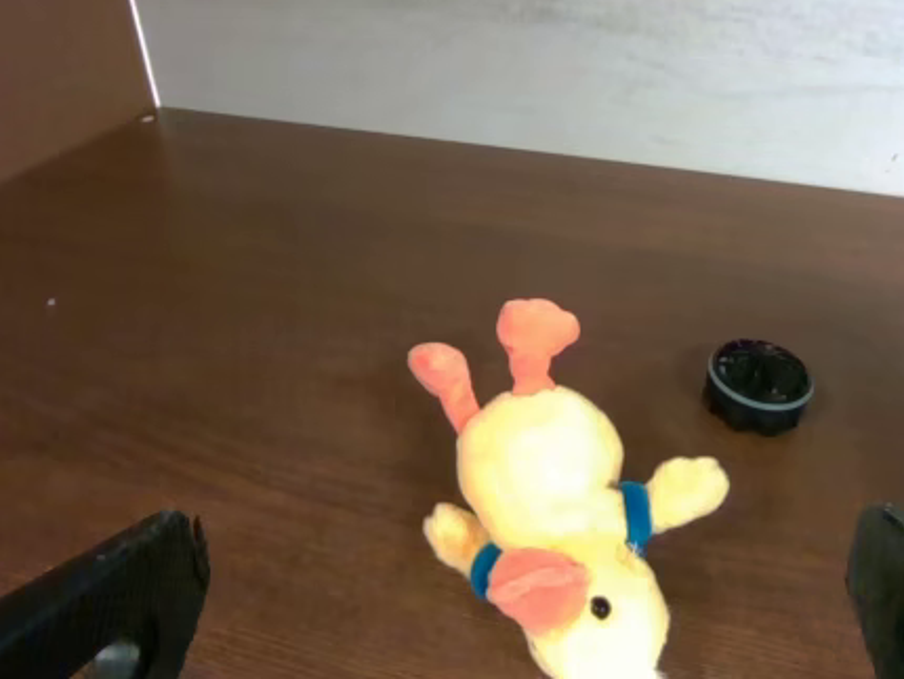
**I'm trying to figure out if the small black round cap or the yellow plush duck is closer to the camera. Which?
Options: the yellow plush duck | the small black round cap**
the yellow plush duck

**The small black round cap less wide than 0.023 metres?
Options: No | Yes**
No

